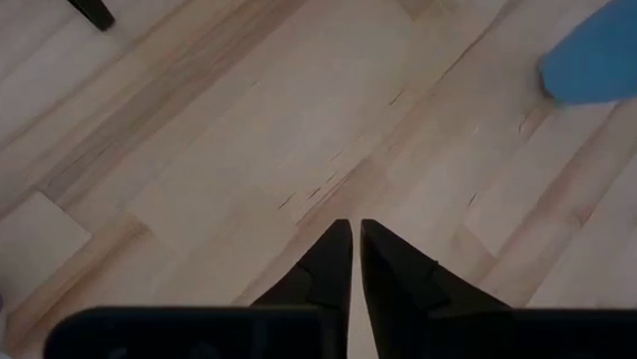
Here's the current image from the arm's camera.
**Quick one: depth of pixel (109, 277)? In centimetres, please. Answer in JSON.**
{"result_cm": 22.6}

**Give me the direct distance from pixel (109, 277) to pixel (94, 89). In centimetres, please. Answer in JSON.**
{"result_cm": 11.7}

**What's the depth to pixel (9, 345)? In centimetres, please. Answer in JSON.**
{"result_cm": 21.3}

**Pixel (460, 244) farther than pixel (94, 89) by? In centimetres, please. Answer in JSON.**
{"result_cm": 5.8}

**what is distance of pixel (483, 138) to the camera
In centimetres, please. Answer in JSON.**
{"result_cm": 29.1}

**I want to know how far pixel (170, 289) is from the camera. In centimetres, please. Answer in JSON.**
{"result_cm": 23.4}

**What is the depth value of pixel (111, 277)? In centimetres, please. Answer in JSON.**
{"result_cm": 22.6}

